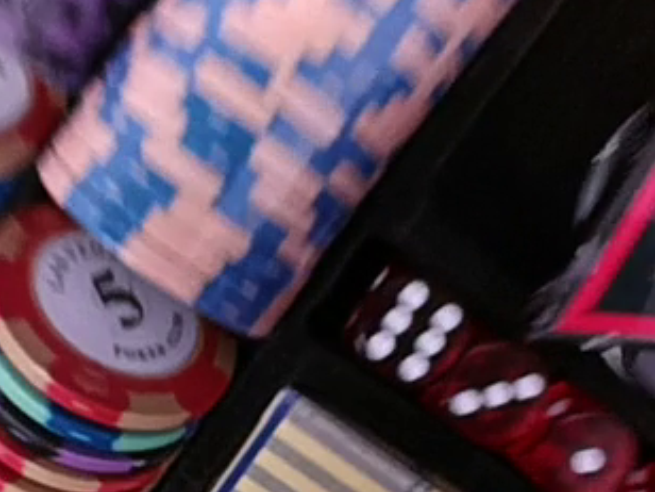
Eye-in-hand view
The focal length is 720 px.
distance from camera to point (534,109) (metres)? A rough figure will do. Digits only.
0.12
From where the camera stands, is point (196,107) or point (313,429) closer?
point (196,107)
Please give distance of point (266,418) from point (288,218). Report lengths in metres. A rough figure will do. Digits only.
0.03
